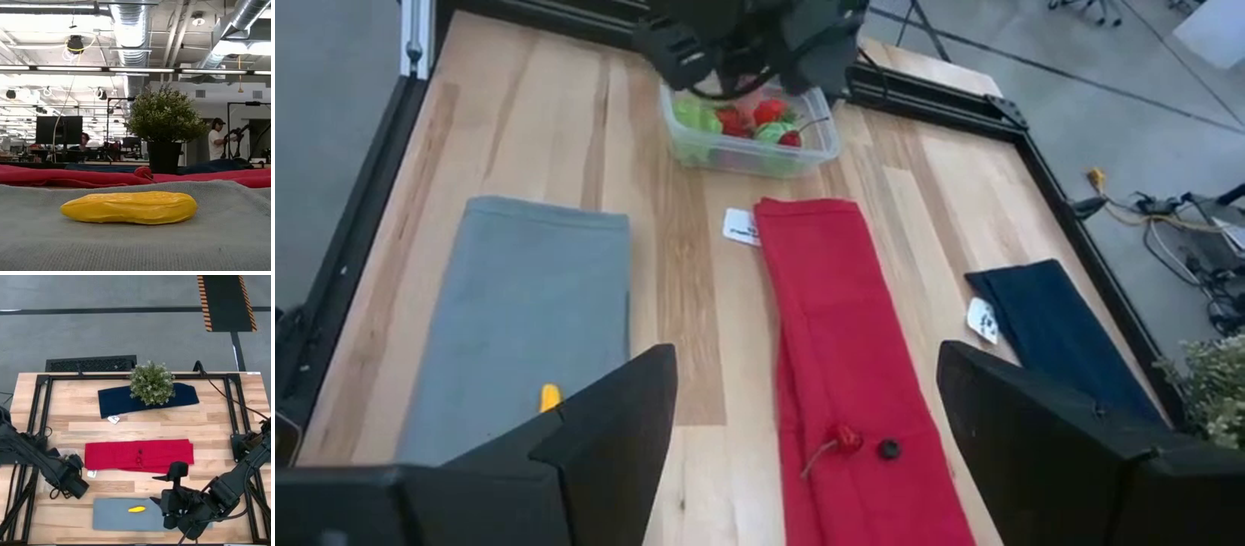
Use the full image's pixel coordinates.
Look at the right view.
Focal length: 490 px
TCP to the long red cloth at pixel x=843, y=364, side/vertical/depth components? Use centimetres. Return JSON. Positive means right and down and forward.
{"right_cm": 5.4, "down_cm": 14.8, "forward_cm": 24.4}

